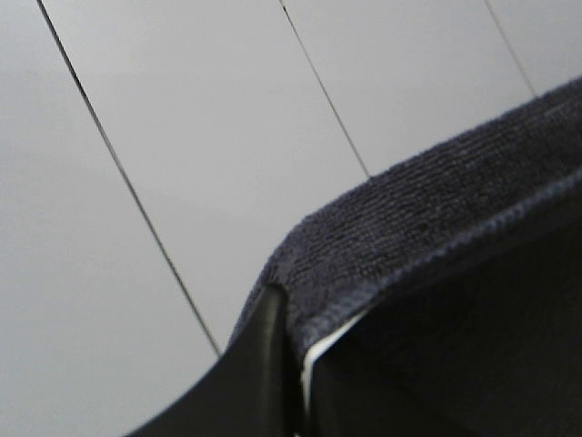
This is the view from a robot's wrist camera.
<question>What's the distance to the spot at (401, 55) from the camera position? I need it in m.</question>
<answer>0.841 m.</answer>
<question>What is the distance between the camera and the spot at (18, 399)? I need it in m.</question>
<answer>0.648 m.</answer>
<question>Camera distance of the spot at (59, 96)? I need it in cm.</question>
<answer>69.9 cm.</answer>
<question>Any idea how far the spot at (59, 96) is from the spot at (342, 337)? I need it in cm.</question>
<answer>73.5 cm.</answer>
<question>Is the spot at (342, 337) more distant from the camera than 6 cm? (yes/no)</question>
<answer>Yes.</answer>
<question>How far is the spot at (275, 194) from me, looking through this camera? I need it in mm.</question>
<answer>769 mm.</answer>
